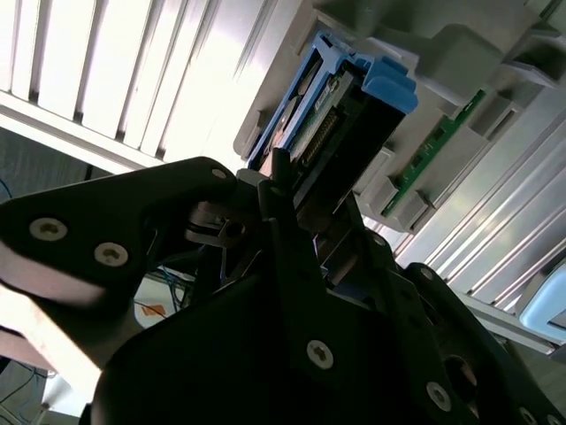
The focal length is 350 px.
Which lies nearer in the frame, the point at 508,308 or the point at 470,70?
the point at 470,70

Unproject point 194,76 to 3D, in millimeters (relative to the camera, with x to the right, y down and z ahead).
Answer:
(-77, -116, 303)

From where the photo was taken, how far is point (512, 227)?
1.245 feet

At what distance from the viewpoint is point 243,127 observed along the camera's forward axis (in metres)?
0.32

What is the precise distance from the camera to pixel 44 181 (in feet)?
4.23

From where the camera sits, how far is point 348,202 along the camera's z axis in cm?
14.1

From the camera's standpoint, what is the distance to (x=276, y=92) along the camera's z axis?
0.995 feet

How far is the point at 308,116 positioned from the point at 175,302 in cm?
131.6

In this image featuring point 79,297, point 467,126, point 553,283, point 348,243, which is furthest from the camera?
point 553,283

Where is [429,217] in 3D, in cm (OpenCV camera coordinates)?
(14.3, 0.7, 34.0)

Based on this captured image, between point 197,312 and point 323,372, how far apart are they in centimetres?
2.7

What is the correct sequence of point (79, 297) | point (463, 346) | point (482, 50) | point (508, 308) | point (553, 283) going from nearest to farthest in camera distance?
point (79, 297) < point (463, 346) < point (482, 50) < point (553, 283) < point (508, 308)

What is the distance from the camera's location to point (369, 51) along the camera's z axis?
285 mm

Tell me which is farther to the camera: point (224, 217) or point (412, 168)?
point (412, 168)

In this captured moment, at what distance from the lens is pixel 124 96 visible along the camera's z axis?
31.3cm

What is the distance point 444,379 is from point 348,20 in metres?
0.27

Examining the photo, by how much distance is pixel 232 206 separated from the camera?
0.353 feet

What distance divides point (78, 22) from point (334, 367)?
1.094 feet

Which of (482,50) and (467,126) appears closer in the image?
(482,50)

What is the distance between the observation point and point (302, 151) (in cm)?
14.1

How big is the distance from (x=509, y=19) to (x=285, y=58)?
0.18 metres

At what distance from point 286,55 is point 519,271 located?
0.36 meters

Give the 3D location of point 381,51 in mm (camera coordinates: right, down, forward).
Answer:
(81, -129, 283)
